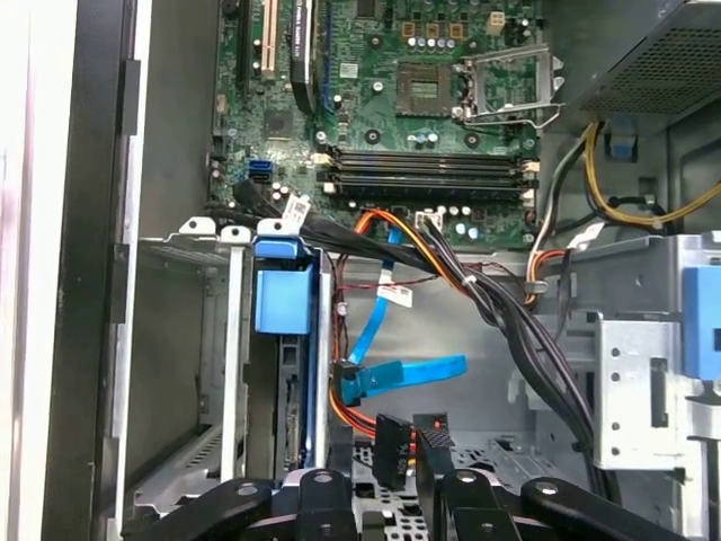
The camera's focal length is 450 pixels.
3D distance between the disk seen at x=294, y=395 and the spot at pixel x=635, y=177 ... 32 centimeters.
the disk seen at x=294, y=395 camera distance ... 19 centimeters.
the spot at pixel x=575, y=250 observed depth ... 27 centimeters.
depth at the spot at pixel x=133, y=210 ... 18 centimeters.
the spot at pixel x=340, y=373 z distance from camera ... 25 centimeters.
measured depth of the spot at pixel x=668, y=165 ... 35 centimeters.
